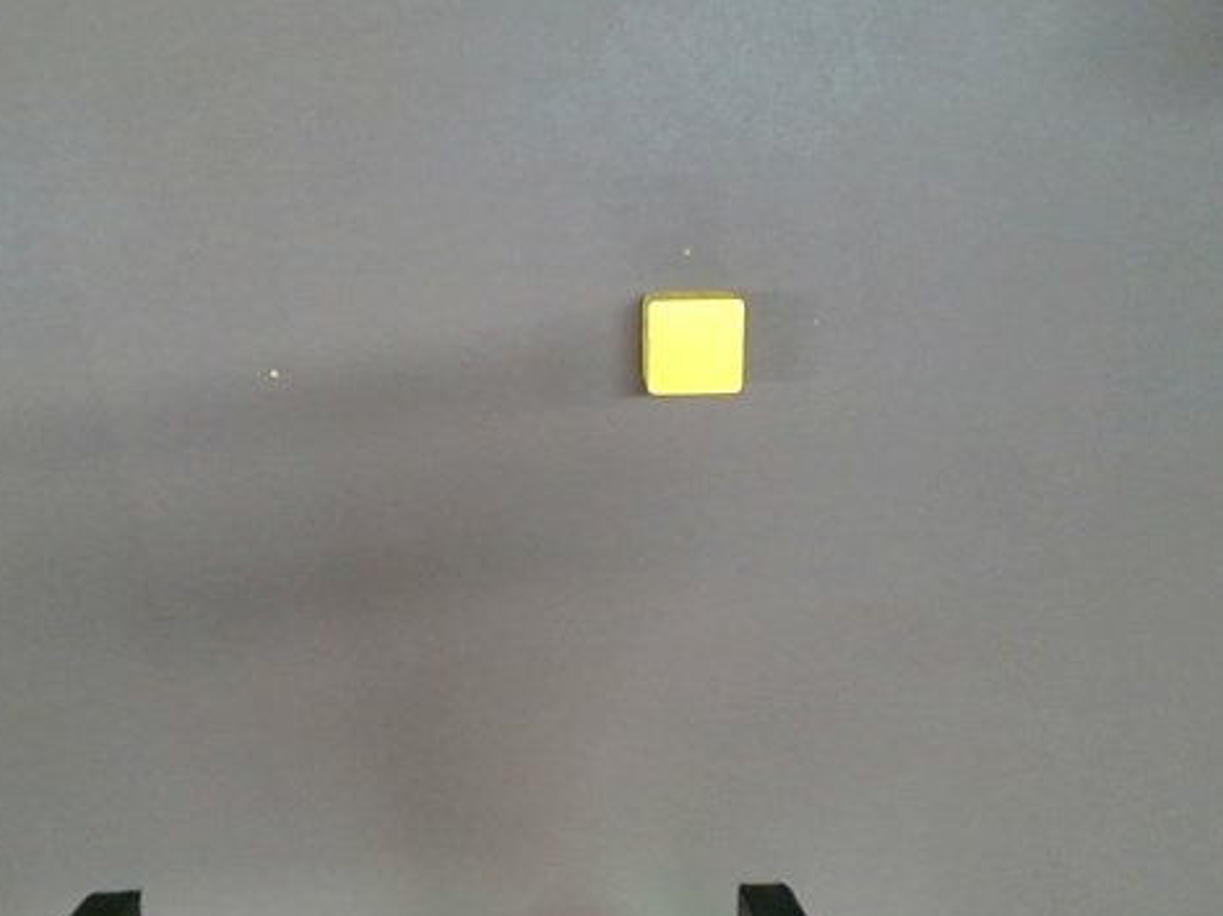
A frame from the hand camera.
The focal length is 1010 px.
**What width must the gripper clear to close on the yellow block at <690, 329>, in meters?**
The real width of the yellow block at <690, 329> is roughly 0.050 meters.

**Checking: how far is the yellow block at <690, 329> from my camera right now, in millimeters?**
The range from the camera to the yellow block at <690, 329> is 518 millimeters.

